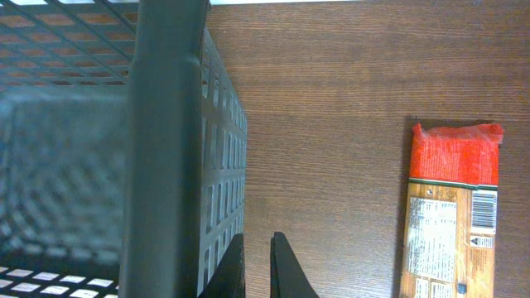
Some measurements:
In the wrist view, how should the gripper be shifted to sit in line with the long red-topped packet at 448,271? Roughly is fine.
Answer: 7 inches to the right, 6 inches down.
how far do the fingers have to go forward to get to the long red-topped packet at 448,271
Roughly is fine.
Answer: 5 inches.
